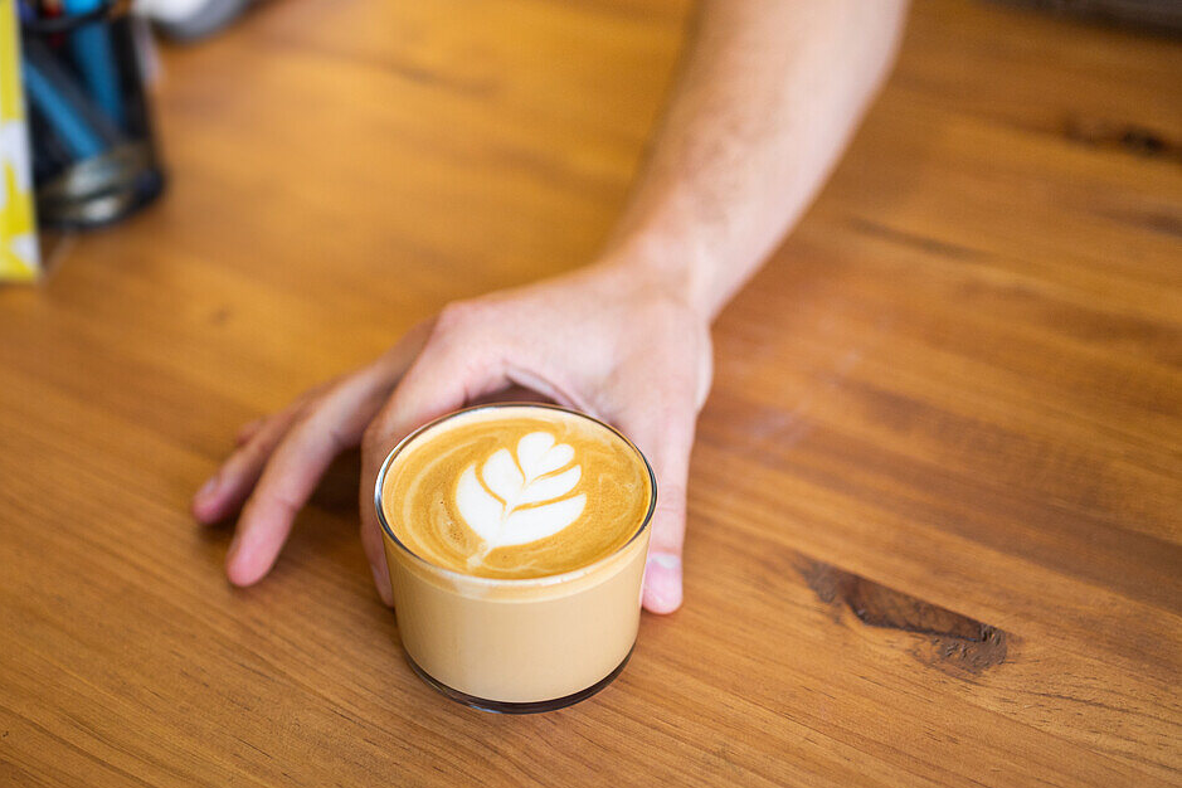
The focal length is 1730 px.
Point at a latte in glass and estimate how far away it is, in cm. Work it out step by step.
Location: (516, 551)
Edges: (507, 404), (525, 710)
Apparent size = sqrt((525 - 507)**2 + (710 - 404)**2) = 307 px
True size ~ 9.3 cm
Distance from the camera = focal length * true size / apparent size = 1730 * 9.3 / 307 = 52.4 cm
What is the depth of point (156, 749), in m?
0.53
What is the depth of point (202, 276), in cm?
74.9
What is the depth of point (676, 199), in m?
0.68
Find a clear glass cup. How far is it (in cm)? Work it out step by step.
Location: (516, 614)
Edges: (394, 601), (638, 622)
Apparent size = sqrt((638 - 394)**2 + (622 - 601)**2) = 245 px
True size ~ 7.3 cm
Distance from the camera = focal length * true size / apparent size = 1730 * 7.3 / 245 = 51.5 cm
